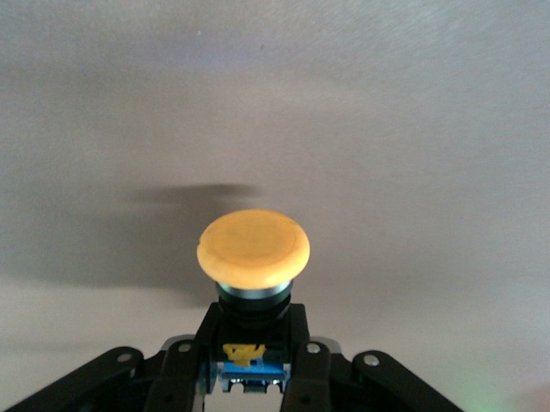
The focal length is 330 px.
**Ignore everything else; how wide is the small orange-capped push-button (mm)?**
38 mm

